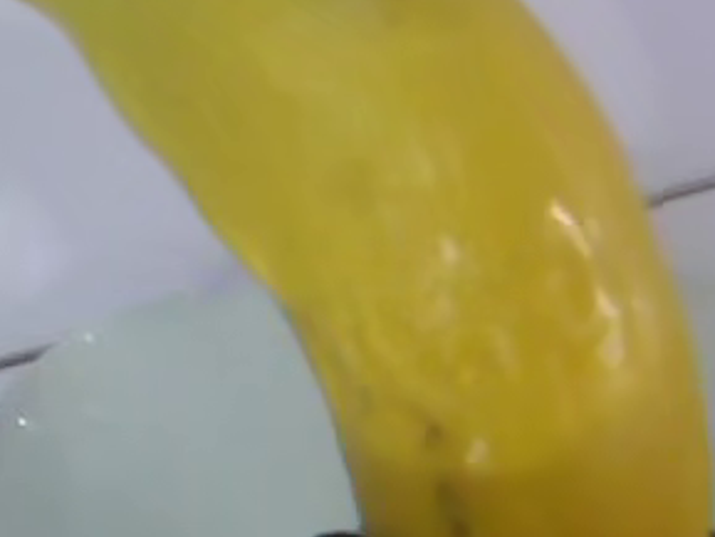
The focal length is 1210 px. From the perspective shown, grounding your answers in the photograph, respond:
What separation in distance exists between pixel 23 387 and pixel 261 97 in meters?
0.182

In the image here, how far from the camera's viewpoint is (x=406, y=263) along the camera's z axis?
0.303 ft

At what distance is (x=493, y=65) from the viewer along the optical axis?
0.094 meters

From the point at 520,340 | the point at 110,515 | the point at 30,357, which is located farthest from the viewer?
the point at 30,357

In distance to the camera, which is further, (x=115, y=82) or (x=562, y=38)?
(x=562, y=38)

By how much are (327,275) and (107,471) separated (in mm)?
133

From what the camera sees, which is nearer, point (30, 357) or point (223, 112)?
point (223, 112)

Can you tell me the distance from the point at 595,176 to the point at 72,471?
0.477 ft

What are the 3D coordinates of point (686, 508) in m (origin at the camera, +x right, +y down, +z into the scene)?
(0.027, 0.020, 0.097)

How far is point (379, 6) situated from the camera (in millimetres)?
94

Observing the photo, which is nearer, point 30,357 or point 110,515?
point 110,515

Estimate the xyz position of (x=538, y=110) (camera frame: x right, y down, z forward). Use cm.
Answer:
(1.4, -1.2, 9.4)

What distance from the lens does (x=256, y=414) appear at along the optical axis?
0.711 ft

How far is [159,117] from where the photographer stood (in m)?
0.101

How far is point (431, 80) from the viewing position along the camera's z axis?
0.092m

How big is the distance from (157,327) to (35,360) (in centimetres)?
5.3

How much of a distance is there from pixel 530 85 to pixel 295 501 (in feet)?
0.467

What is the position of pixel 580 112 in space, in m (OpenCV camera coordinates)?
(0.018, -0.013, 0.097)

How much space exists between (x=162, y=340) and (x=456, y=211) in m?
0.136

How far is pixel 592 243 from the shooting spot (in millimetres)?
93

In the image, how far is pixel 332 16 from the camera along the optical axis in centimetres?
9.4

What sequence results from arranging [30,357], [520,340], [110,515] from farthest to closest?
[30,357]
[110,515]
[520,340]

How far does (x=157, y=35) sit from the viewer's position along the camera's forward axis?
0.326ft
